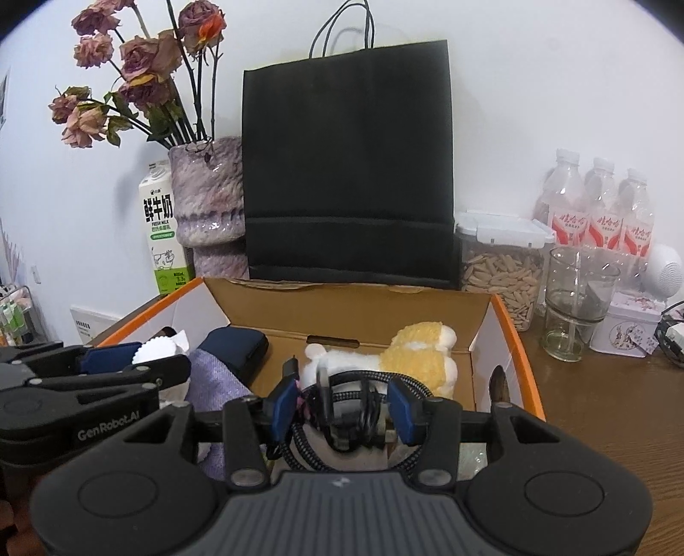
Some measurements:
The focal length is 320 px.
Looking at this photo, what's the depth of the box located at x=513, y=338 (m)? Maybe 0.204m.
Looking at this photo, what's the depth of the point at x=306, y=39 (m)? Maybe 0.340m.
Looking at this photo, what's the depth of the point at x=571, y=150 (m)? Maybe 0.308m.
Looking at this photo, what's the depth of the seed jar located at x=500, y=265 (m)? Maybe 0.311m.
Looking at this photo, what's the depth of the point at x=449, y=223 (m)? Maybe 0.303m.
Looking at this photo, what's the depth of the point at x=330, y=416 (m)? Maybe 0.159m.
